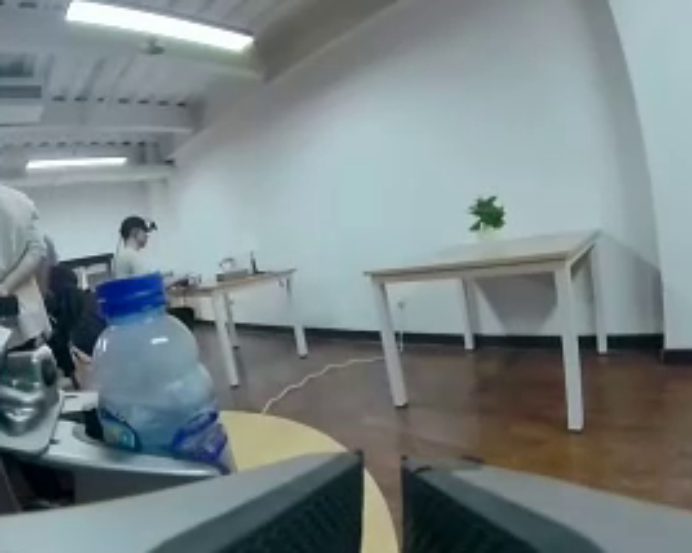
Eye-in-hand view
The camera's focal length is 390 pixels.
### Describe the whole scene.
This is an indoor room with white walls, a shiny brown floor and bright ceiling lights. A clear bottle with a blue cap is in the foreground near the gripper, and light-topped tables with white legs stand behind it, one with a green plant. People are at the left, including one wearing a dark cap.

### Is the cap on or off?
The blue cap is on the bottle.

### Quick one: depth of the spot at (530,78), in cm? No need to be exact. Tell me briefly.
Close to 202 cm.

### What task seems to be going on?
A gripper seems to be handling or approaching a plastic bottle with a blue cap, though the exact task isn't clear.

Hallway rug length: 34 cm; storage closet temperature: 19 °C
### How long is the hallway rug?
The hallway rug is 34 cm long.

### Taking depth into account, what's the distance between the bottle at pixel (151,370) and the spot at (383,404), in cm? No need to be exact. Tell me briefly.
Looks like 197 cm.

